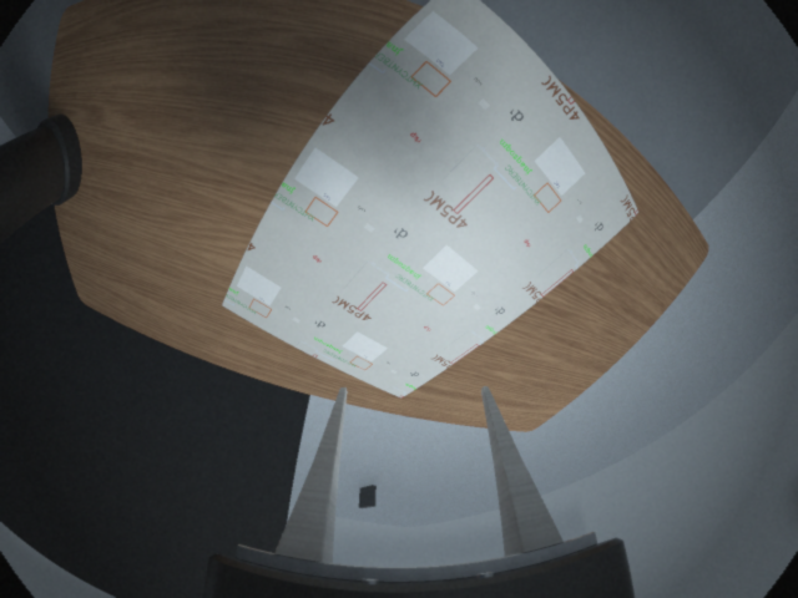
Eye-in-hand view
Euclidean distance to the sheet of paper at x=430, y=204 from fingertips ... 11 centimeters
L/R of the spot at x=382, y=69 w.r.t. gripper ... left
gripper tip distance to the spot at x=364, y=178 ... 13 centimeters
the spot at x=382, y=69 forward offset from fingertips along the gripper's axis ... 10 centimeters
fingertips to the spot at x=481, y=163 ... 14 centimeters
